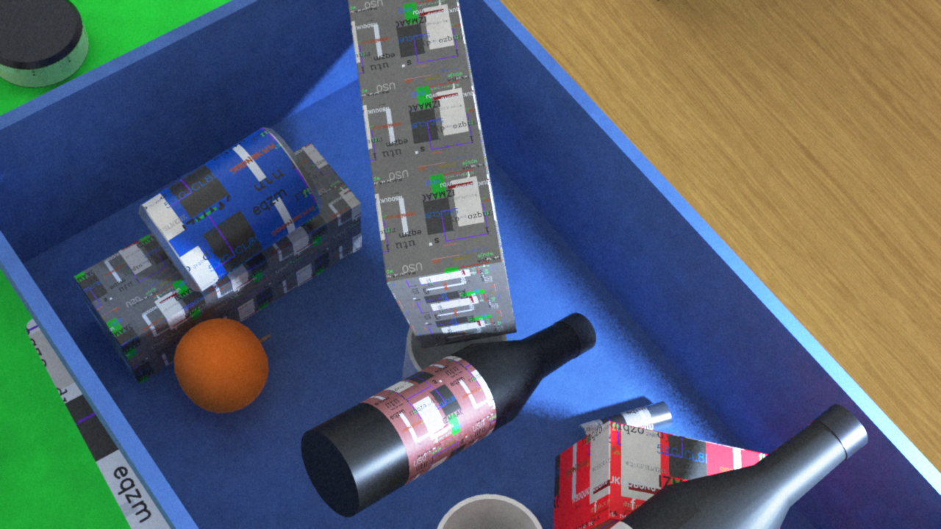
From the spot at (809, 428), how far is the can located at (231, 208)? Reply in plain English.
About 15.9 inches, straight-line.
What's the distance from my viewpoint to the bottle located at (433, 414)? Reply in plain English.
I'd say 28.2 inches.
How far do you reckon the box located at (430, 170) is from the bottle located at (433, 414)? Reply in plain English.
About 6.1 inches apart.
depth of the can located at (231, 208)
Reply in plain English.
Approximately 30.3 inches.
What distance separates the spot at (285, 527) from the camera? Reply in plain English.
I'd estimate 32.4 inches.
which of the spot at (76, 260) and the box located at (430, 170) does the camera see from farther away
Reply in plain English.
The spot at (76, 260), it's more distant.
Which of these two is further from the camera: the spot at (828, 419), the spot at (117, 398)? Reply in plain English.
The spot at (117, 398), it's more distant.
